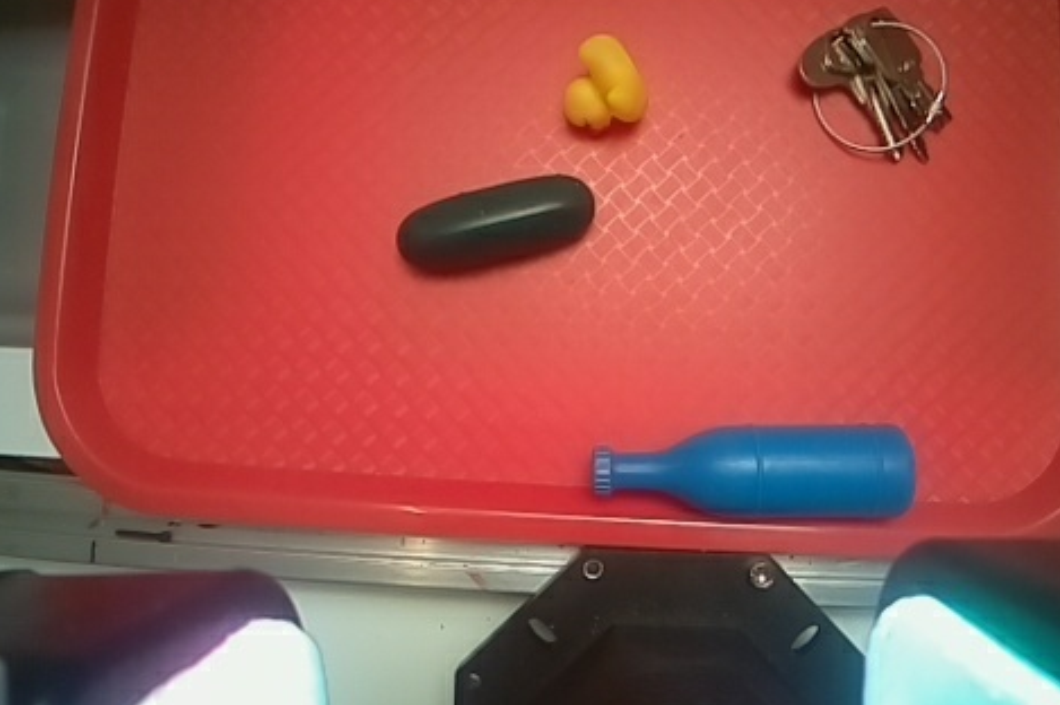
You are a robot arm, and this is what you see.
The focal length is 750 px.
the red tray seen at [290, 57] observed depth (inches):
12.6
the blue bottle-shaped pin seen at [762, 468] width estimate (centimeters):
3.4
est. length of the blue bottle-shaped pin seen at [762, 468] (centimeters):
12.0
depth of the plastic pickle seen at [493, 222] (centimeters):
29.5
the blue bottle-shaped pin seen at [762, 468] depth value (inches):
10.8
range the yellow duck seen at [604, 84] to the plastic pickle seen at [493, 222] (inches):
2.9
